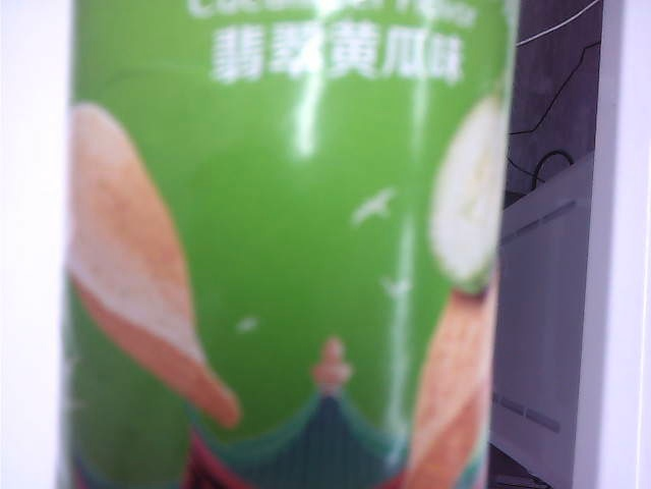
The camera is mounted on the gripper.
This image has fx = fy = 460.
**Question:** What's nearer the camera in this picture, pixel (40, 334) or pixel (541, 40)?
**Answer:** Pixel (40, 334) is the nearer one.

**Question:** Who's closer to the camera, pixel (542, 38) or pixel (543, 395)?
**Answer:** Closer: pixel (543, 395)

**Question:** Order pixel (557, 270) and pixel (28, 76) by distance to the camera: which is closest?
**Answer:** Pixel (28, 76) sits closer.

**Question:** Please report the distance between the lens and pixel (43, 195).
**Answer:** It's roughly 293 mm from the lens.

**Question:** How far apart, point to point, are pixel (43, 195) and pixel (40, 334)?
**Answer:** It's about 87 mm.

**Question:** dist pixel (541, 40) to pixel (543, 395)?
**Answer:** Around 833 mm, point to point.

